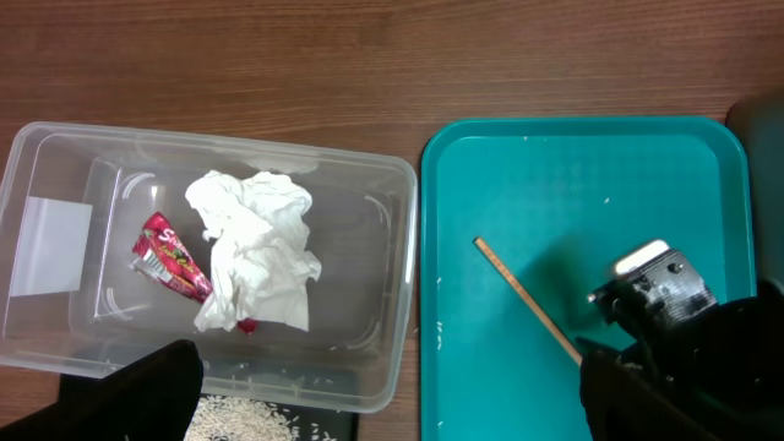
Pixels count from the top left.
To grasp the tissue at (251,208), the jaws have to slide left.
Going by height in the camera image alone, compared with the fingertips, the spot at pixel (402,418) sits lower.
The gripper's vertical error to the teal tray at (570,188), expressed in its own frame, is 69 mm down.
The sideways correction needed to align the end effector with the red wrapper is 204 mm left.
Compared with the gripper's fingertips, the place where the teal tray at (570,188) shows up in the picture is higher.
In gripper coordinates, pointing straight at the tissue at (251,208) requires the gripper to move down.
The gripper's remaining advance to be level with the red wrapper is 229 mm.
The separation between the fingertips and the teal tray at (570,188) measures 345 mm.
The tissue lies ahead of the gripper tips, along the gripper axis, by 249 mm.
